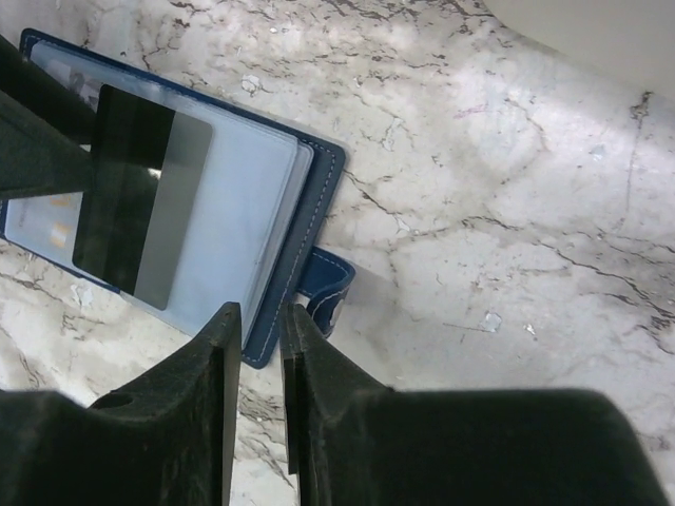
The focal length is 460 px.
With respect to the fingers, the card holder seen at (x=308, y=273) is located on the right.
